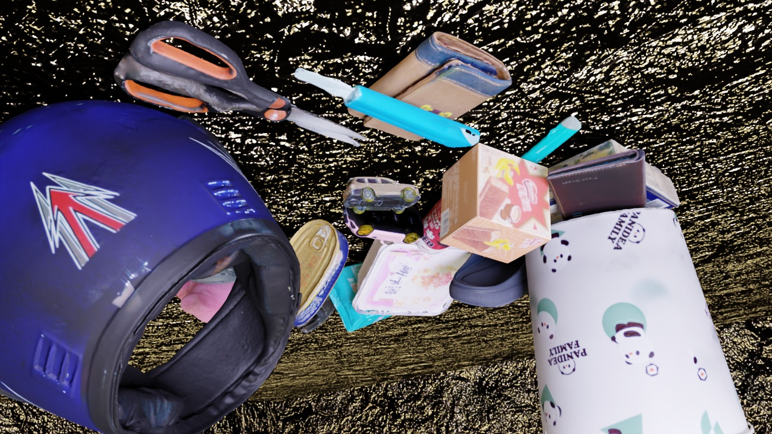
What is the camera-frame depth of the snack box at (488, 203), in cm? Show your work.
Edge pixels: (494, 148), (495, 260)
Actual size across the view ~ 12.4 cm
Size in the image = sqrt((495 - 494)**2 + (260 - 148)**2) = 112 px
Focal length ~ 550 px
Distance from the camera = focal length * actual size / size in the image = 550 * 12.4 / 112 = 60.9 cm
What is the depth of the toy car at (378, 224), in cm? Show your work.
Edge pixels: (346, 225), (422, 224)
Actual size across the view ~ 9.5 cm
Size in the image = sqrt((422 - 346)**2 + (225 - 224)**2) = 76 px
Distance from the camera = focal length * actual size / size in the image = 550 * 9.5 / 76 = 68.8 cm
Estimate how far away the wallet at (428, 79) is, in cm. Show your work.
Edge pixels: (364, 126), (488, 52)
Actual size across the view ~ 12.3 cm
Size in the image = sqrt((488 - 364)**2 + (126 - 52)**2) = 144 px
Distance from the camera = focal length * actual size / size in the image = 550 * 12.3 / 144 = 47.0 cm
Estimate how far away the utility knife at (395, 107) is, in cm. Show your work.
Edge pixels: (294, 75), (476, 143)
Actual size across the view ~ 15.5 cm
Size in the image = sqrt((476 - 294)**2 + (143 - 75)**2) = 194 px
Distance from the camera = focal length * actual size / size in the image = 550 * 15.5 / 194 = 43.9 cm
